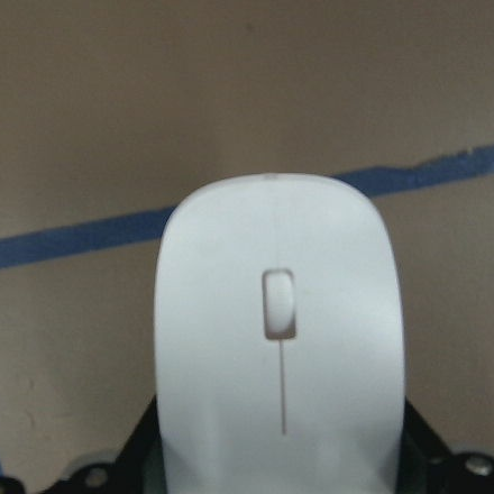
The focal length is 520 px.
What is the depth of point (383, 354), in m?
0.126
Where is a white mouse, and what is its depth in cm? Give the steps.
Location: (280, 326)
Endpoints: (155, 334), (402, 334)
Size in pixels = 402 - 155 = 247 px
Physical size: about 6.0 cm
Distance from the camera = focal length * physical size / size in pixels = 520 * 6.0 / 247 = 12.6 cm
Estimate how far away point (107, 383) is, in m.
0.184
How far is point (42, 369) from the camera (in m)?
0.182
